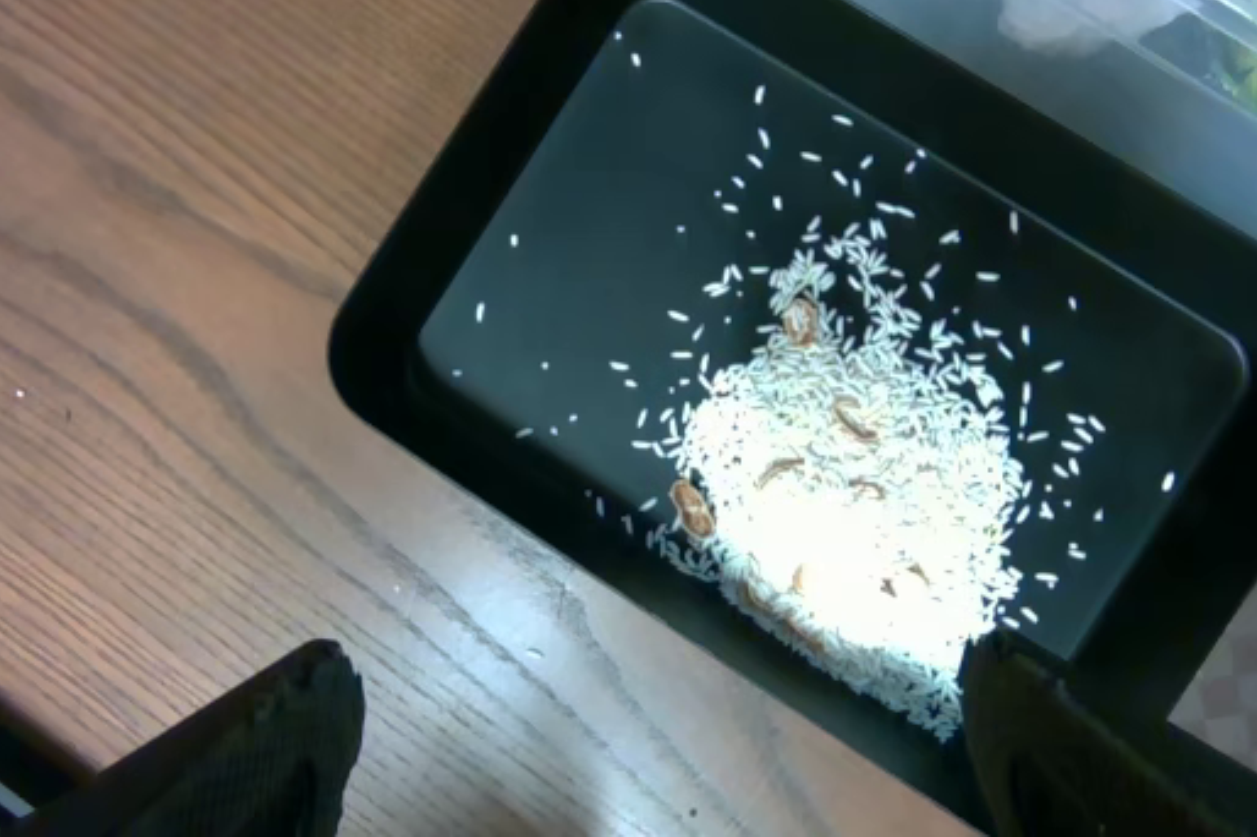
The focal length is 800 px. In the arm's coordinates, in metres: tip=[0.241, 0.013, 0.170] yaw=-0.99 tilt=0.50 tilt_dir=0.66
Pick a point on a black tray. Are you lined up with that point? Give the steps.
Black tray: at (1219, 299)
Going straight down, the gripper lands at: (670, 519)
Offset right in the picture: about 0.176 m
Offset up in the picture: about 0.075 m
Picture right, in the arm's axes = (cos(yaw), sin(yaw)) = (cos(-0.99), sin(-0.99)) = (0.549, -0.836)
Picture up, in the arm's axes = (-sin(yaw), cos(yaw)) = (0.836, 0.549)
Move = offset right * picture right + offset up * picture up = 0.176 * (0.549, -0.836) + 0.075 * (0.836, 0.549) = (0.159, -0.106) m
Target = tip + move = (0.241, 0.013) + (0.159, -0.106) = (0.400, -0.093) m
Distance to move = sqrt(0.159^2 + (-0.106)^2) = 0.191 m
Lined up (within 0.02 m)? 0.191 >= 0.02, so no
